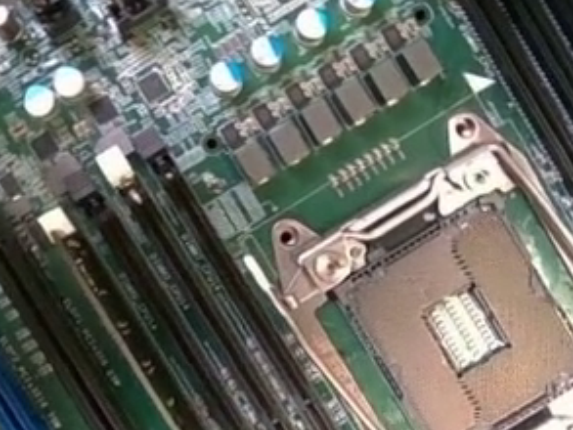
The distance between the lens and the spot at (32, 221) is 20 centimeters.
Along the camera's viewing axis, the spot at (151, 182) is 21 centimeters out.
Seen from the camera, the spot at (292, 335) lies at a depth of 21 centimeters.
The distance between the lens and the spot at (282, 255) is 21 centimeters.
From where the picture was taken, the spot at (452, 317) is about 22 centimeters away.
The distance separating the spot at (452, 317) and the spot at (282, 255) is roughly 5 centimeters.
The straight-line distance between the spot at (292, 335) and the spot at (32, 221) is 8 centimeters.
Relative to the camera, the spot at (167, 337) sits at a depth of 20 centimeters.
